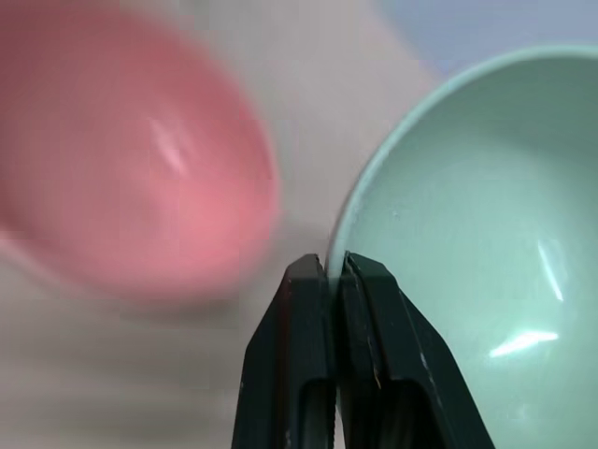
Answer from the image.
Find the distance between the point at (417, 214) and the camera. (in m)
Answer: 0.115
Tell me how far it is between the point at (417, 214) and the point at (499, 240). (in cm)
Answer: 3.5
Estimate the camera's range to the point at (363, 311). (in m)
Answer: 0.071
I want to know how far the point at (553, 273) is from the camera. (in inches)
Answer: 5.2
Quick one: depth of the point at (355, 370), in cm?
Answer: 6.2
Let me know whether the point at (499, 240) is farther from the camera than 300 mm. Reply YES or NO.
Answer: NO
